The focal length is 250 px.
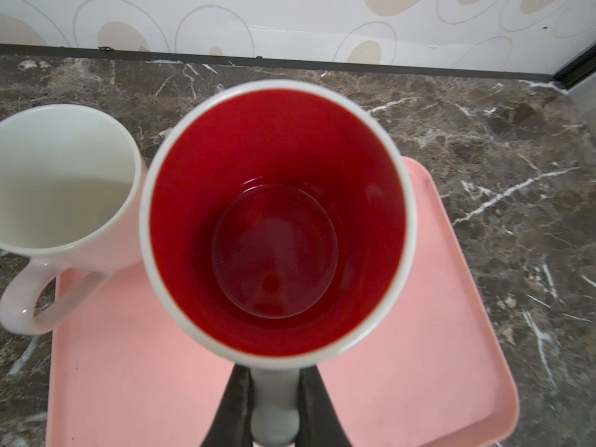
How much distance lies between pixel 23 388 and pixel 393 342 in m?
0.300

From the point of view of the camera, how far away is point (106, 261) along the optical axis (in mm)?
147

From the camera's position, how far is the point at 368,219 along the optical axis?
103mm

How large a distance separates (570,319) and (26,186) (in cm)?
51.9

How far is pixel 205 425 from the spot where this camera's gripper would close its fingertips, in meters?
0.142

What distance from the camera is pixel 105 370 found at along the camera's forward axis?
175mm

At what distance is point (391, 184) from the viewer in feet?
0.284

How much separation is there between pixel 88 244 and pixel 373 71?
415mm

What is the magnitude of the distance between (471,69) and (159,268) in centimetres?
58.5

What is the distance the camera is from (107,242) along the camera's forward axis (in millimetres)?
127

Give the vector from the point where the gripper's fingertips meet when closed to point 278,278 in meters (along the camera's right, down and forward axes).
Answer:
(0.000, -0.024, 0.037)

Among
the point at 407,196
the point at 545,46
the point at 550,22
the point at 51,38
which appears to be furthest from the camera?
the point at 545,46

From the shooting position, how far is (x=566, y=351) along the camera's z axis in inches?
11.94

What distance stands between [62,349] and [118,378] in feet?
0.149

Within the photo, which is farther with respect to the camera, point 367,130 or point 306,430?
point 367,130

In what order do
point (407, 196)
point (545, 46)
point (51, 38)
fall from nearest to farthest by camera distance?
point (407, 196) → point (51, 38) → point (545, 46)

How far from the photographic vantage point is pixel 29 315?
11.0 centimetres

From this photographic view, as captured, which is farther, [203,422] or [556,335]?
[556,335]

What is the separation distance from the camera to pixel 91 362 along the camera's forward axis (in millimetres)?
174

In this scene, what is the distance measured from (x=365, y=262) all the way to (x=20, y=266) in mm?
265

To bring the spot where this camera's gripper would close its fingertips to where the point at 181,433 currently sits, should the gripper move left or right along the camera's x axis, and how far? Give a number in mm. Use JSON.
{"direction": "left", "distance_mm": 76}

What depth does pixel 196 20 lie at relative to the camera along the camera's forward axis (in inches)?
11.50

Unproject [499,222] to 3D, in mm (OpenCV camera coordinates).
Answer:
(250, -1, 341)

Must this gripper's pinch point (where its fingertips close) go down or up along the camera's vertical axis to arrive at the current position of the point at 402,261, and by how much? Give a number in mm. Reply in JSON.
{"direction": "up", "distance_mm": 41}

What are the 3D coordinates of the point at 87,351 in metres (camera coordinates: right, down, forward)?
(-0.161, 0.091, 0.175)

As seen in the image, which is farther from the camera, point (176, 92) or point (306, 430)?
point (176, 92)

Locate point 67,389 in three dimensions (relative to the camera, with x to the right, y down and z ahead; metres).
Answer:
(-0.166, 0.112, 0.164)
